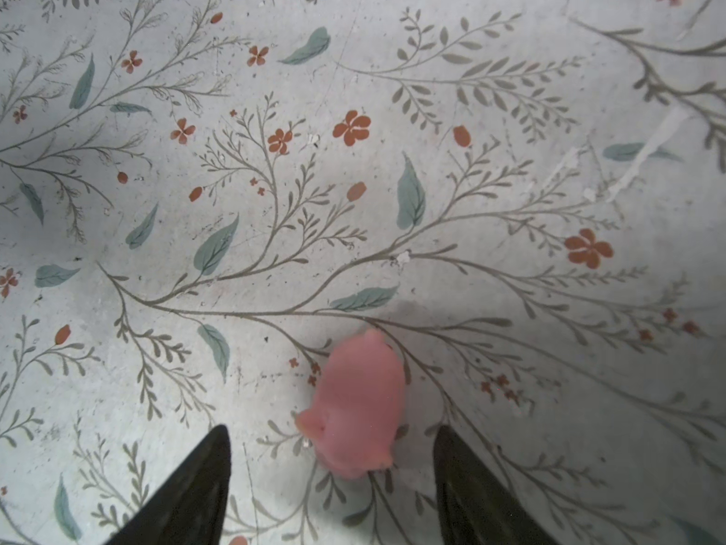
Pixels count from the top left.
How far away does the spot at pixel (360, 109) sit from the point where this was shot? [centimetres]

About 14 centimetres from the camera.

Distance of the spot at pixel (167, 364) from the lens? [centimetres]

It's about 14 centimetres away.

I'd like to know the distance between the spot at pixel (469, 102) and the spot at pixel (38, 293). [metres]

Somewhere around 0.24 metres.

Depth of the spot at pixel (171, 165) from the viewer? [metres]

Roughly 0.15 metres.

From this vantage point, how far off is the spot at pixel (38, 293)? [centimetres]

The spot at pixel (38, 293) sits about 16 centimetres away.

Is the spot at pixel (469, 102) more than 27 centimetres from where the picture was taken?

No

